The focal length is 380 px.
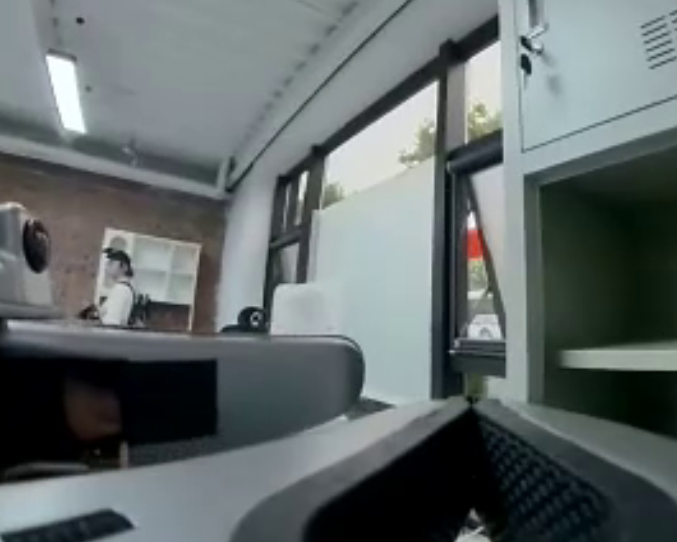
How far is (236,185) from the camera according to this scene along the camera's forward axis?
4828 millimetres

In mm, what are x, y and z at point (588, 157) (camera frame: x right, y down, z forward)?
(257, -118, 335)

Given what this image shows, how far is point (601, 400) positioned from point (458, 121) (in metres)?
1.520

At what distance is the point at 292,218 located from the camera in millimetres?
3835

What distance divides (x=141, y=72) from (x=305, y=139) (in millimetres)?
1461

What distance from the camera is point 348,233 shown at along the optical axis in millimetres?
2655

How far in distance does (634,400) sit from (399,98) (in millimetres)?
2148

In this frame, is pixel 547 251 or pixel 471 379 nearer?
pixel 547 251

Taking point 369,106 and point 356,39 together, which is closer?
point 356,39

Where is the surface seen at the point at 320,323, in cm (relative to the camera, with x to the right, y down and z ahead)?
(-7.1, 20.0, 154.5)

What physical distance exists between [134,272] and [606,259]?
184.52 inches

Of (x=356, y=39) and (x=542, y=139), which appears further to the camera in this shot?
(x=356, y=39)

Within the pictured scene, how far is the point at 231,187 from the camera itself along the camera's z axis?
16.112 feet

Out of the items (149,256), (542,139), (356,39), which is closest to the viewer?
(542,139)

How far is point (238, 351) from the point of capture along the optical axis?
0.104 metres

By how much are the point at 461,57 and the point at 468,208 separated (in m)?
0.843

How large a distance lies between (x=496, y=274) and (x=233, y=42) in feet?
7.551

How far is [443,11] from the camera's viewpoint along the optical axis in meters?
1.581

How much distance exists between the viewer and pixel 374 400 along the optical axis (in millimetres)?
2195

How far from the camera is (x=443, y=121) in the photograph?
168.7cm

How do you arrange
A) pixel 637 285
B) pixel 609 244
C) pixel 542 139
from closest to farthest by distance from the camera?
pixel 542 139, pixel 609 244, pixel 637 285

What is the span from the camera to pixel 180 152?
14.716 ft

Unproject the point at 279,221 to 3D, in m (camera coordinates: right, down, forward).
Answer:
(-0.613, -0.504, 4.135)
